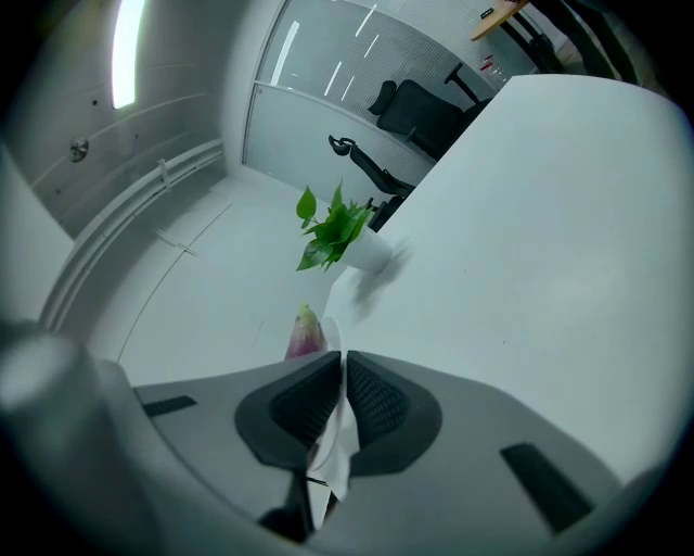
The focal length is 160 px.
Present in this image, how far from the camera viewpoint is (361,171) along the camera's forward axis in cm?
170.7

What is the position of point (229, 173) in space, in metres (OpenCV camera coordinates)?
(-1.783, -1.549, 1.960)

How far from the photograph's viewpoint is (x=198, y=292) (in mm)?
1216

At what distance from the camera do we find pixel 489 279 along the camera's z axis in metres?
0.128

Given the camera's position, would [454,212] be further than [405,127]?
No

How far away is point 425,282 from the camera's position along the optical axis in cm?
21.6

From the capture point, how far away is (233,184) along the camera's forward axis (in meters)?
1.951

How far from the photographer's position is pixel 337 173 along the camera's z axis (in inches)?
70.40

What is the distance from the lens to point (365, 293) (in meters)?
0.390

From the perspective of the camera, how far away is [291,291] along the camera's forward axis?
1.555 meters

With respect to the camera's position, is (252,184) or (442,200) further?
(252,184)

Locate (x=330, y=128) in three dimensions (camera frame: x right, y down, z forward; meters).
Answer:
(-0.167, -1.543, 1.396)

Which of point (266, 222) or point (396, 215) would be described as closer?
point (396, 215)

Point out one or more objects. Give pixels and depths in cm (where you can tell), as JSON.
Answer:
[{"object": "plant", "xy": [333, 234], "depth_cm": 31.5}, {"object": "plate", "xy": [333, 440]}]

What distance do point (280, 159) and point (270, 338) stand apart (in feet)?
6.804

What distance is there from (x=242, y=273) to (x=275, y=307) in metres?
0.495

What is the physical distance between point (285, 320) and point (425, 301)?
4.680 ft

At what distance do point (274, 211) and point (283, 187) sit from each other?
41.7 cm
